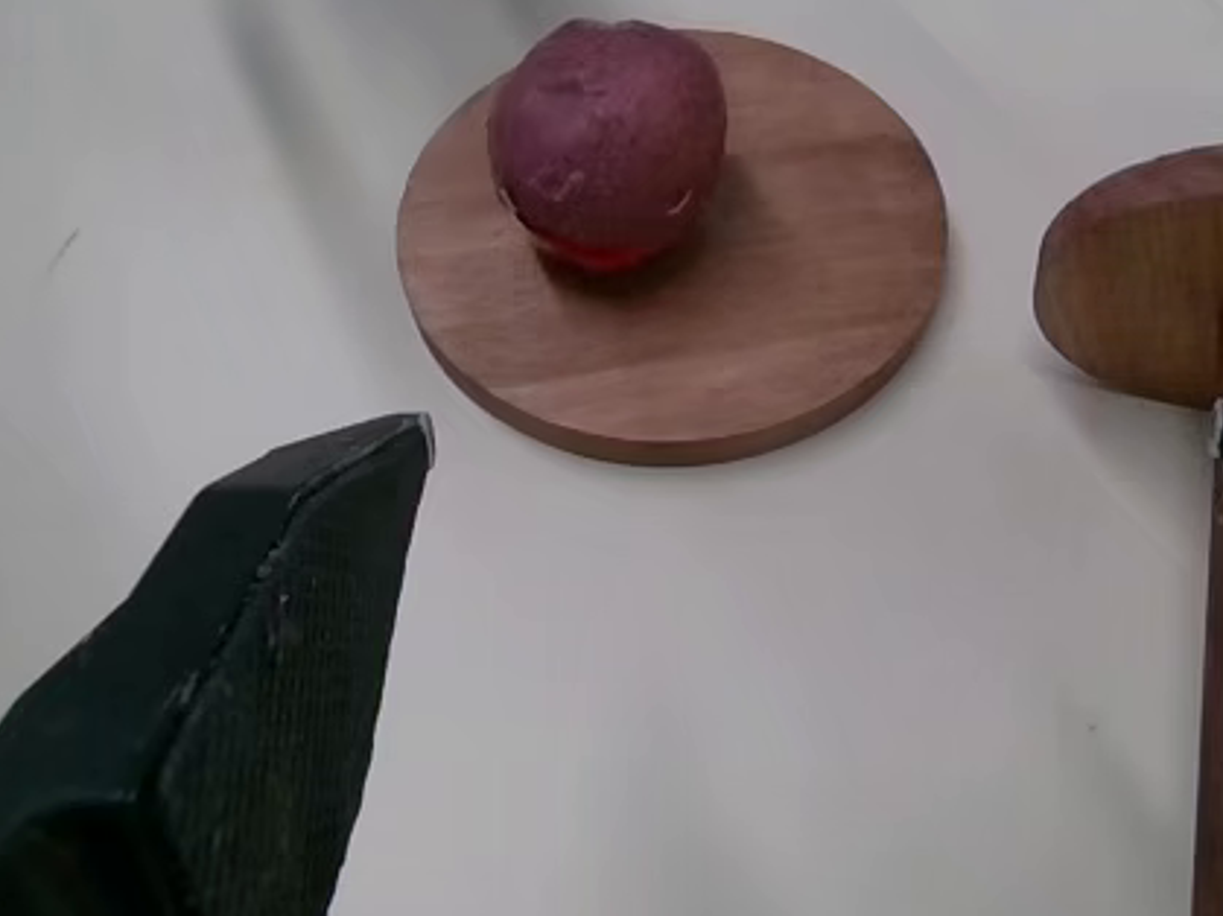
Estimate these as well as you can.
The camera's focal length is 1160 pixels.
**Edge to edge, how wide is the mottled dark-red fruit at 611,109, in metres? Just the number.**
0.053

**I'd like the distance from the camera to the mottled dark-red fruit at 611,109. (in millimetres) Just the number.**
251

